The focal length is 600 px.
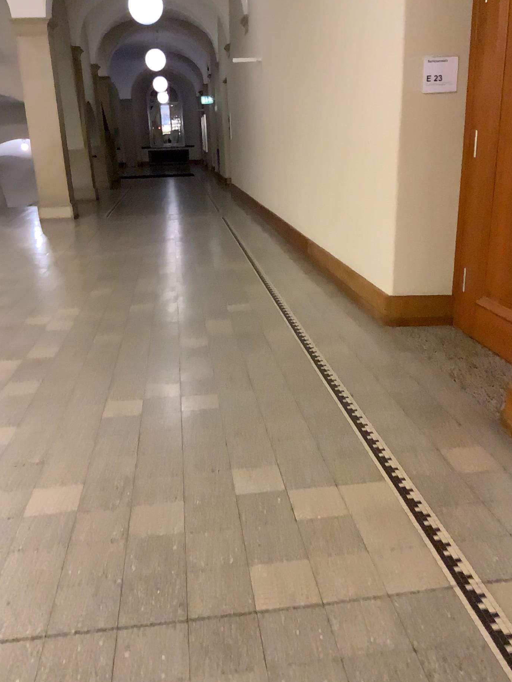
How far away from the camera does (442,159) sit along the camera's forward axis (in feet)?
12.8

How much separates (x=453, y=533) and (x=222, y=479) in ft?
2.96

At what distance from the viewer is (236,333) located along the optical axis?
421cm

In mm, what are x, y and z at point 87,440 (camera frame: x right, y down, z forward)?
(-784, 465, 2788)

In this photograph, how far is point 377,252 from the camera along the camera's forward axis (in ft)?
14.3

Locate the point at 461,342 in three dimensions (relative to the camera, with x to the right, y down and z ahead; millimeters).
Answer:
(1329, 8, 3881)

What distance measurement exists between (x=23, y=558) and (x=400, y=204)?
313 centimetres

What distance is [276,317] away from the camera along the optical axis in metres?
4.53

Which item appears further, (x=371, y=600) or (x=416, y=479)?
(x=416, y=479)

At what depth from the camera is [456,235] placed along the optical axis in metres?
4.01

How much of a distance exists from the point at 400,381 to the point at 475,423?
22.7 inches

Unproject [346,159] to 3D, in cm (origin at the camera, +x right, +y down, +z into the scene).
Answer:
(75, -150, 494)

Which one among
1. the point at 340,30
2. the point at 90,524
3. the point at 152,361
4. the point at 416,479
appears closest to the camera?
the point at 90,524

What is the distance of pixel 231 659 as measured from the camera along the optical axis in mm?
1598

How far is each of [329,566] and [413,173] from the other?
9.32ft

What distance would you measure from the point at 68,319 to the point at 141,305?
600 mm

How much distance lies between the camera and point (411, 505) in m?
2.23

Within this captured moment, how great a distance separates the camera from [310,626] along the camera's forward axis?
1697mm

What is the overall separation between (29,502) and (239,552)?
2.89ft

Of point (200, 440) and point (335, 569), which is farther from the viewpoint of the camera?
point (200, 440)

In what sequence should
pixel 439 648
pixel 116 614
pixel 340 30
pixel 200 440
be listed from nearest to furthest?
pixel 439 648, pixel 116 614, pixel 200 440, pixel 340 30

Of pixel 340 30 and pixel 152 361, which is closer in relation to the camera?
pixel 152 361

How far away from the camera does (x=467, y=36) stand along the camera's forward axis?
363 cm
